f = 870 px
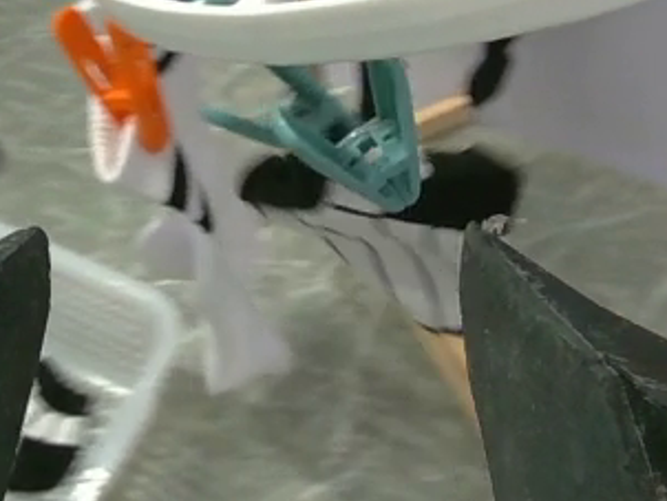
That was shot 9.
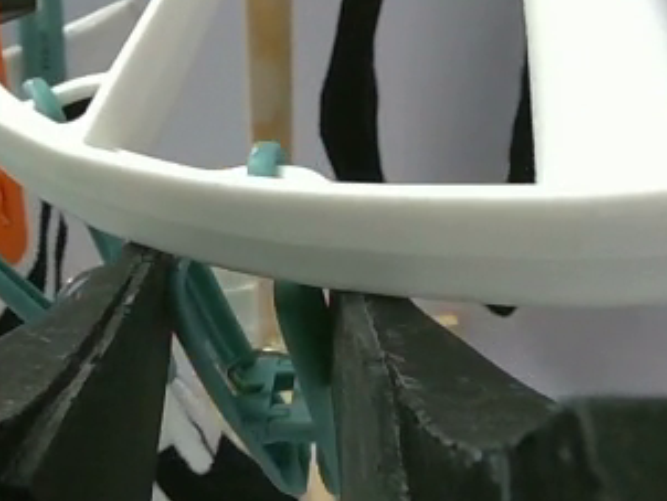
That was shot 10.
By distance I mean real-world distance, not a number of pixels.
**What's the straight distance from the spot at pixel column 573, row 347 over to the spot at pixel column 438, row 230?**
Approx. 20.6 inches.

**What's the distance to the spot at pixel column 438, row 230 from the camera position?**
Approx. 4.5 inches.

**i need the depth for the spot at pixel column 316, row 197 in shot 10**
Approx. 4.6 inches.

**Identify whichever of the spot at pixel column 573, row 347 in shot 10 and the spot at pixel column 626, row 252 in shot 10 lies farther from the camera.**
The spot at pixel column 573, row 347 in shot 10.

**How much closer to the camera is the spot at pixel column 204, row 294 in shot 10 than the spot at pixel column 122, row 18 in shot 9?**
4.7 inches.

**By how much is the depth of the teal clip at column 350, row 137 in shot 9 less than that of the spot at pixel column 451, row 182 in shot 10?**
12.4 inches.

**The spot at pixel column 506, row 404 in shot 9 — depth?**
Approx. 4.8 inches.

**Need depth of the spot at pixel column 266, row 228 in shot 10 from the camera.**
Approx. 4.8 inches.

